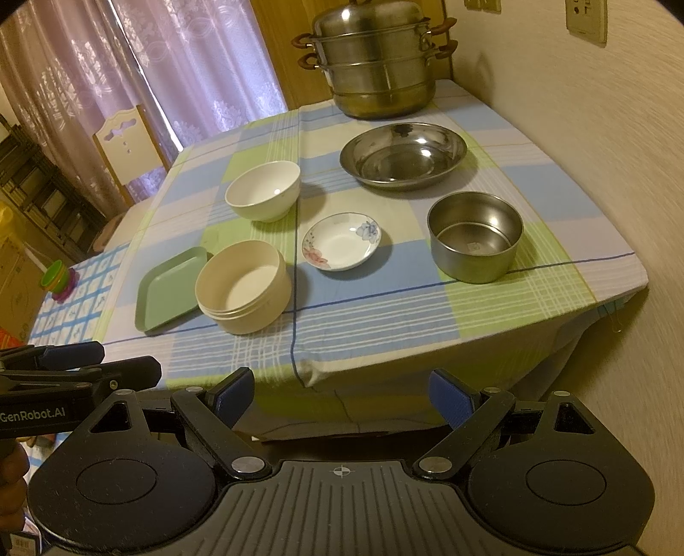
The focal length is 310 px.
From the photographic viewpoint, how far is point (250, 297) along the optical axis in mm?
404

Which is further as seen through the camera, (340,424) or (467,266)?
(340,424)

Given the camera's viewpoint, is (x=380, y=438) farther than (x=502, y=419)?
Yes

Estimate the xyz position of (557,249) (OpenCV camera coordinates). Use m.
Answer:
(0.275, -0.058, 0.336)

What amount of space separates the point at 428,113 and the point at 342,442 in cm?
88.0

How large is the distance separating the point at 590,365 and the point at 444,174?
1.407ft

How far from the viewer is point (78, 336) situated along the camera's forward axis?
89.4cm

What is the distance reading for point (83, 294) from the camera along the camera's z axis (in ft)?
3.402

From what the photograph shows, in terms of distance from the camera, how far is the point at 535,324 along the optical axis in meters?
0.293

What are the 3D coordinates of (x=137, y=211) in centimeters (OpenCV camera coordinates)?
(-109.4, -45.1, 143.7)

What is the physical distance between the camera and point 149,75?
1231 millimetres

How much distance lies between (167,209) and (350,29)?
1.824 ft

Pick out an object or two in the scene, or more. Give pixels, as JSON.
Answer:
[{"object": "green toy", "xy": [58, 278]}]

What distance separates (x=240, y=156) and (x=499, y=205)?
0.603 metres

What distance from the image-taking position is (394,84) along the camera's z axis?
56.5 centimetres

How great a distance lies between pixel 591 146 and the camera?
1.102 ft

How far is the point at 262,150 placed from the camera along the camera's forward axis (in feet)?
2.242

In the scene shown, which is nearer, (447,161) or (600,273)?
(600,273)
